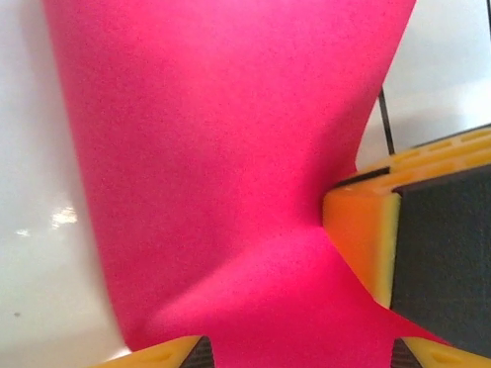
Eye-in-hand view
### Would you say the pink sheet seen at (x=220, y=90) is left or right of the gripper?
Left.

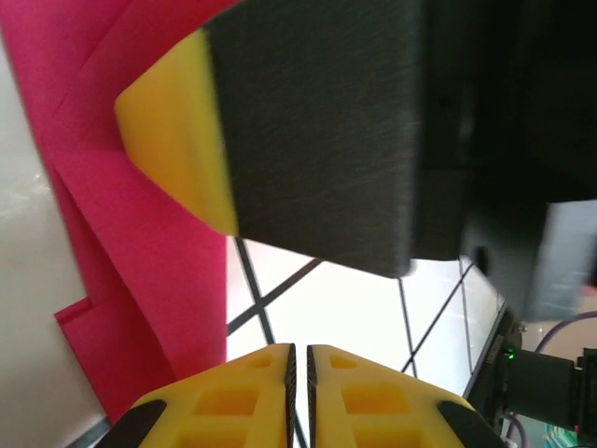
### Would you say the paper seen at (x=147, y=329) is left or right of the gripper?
Left.

